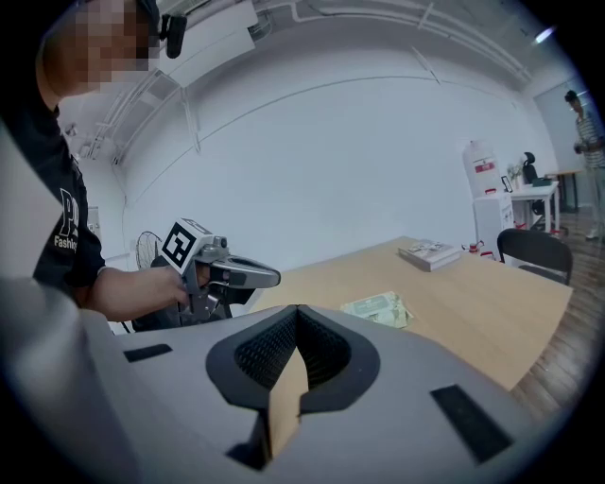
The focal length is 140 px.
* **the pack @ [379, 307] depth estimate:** 30.3 cm
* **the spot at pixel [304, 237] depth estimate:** 105.1 cm
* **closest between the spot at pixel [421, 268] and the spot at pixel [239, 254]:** The spot at pixel [421, 268]
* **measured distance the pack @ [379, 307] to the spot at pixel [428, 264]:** 33.3 cm
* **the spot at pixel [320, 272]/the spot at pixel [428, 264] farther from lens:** The spot at pixel [320, 272]
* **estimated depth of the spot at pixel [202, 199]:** 113.1 cm
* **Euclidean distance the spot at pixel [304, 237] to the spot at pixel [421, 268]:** 74.9 cm
